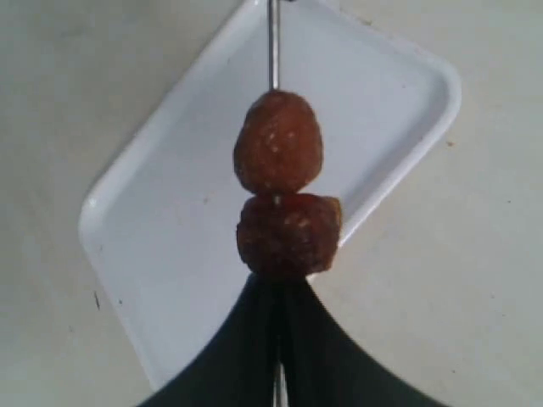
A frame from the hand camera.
### Tell me how far into the scene the tray at [179, 220] sits, measured from the camera. Reply in plain English.
The tray at [179, 220] is at a depth of 30.2 cm.

### Tell me how far into the scene the point at [260, 179] sits, measured from the camera. Reply in plain English.
The point at [260, 179] is at a depth of 10.0 cm.

### Tell me how far into the scene the point at [154, 345] sits, measured from the camera. Reply in plain English.
The point at [154, 345] is at a depth of 28.0 cm.

### Tell me how far into the scene the point at [290, 26] sits, measured from the camera. Reply in plain English.
The point at [290, 26] is at a depth of 30.6 cm.

### Tell me how far into the scene the point at [405, 82] sits, measured from the camera. Reply in plain English.
The point at [405, 82] is at a depth of 25.0 cm.

### Tell me how far into the scene the point at [190, 99] sits, measured from the camera. Reply in plain English.
The point at [190, 99] is at a depth of 33.2 cm.

### Can you estimate how far the tray at [179, 220] is from the point at [435, 83]? Reply in plain English.
distance from the point at [435, 83] to the tray at [179, 220] is roughly 19.1 cm

